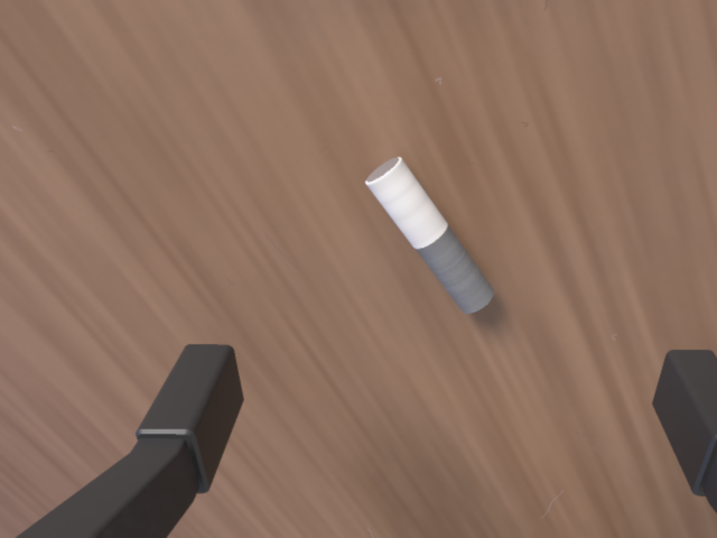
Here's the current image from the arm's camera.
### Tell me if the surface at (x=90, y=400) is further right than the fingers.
no

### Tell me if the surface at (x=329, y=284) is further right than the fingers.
no

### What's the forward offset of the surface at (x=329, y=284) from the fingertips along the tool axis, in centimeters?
4.8 centimeters in the pointing direction.

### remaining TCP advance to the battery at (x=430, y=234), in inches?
1.5 inches or so.

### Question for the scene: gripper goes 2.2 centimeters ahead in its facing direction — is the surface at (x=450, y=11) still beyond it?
yes

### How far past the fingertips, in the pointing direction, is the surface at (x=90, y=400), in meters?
Estimated 0.046 meters.

